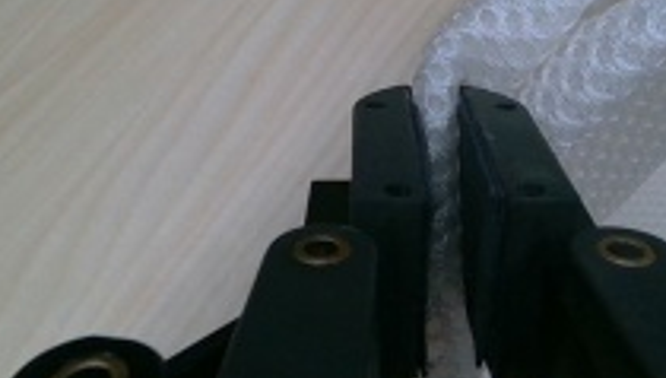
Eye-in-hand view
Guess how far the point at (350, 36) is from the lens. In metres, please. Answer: 0.281
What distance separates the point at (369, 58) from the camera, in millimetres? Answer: 277
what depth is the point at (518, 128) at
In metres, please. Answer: 0.094
